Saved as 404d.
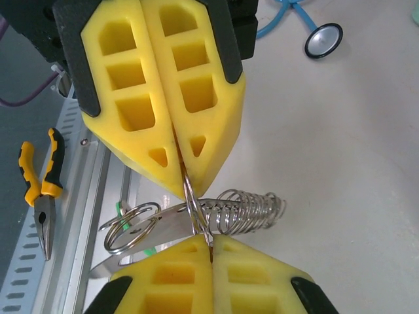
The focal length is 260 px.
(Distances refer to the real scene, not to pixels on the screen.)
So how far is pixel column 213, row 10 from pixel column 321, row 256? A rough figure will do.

Roughly 8 inches in a straight line.

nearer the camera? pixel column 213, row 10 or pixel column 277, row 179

That would be pixel column 213, row 10.

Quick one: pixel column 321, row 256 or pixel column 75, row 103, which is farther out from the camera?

That's pixel column 75, row 103.

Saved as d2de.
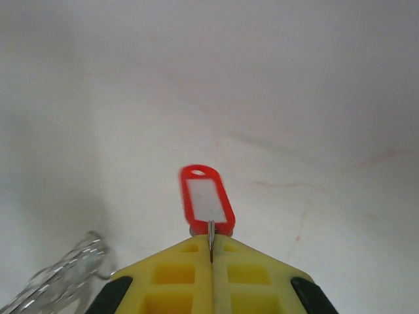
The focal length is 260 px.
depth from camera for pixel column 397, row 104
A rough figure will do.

6 inches.

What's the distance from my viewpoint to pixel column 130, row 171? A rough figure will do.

8 inches from the camera.

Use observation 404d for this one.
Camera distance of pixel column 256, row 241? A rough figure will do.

It's about 9 inches away.

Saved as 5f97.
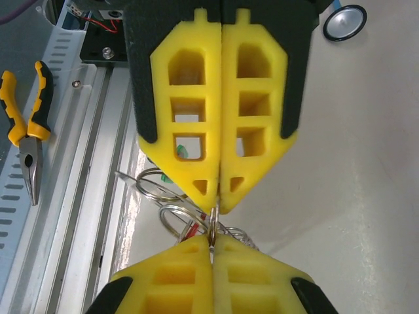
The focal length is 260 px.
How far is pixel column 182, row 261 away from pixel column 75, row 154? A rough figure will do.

Around 9 inches, point to point.

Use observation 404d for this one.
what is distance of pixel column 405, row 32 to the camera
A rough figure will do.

Depth: 12 inches.

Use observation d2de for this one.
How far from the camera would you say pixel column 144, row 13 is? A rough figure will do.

It's about 8 inches away.

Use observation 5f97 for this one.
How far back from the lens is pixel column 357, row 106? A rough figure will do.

Around 11 inches.

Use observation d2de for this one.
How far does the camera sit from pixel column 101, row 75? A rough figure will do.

Around 8 inches.

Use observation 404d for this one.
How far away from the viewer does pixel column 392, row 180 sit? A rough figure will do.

9 inches from the camera.

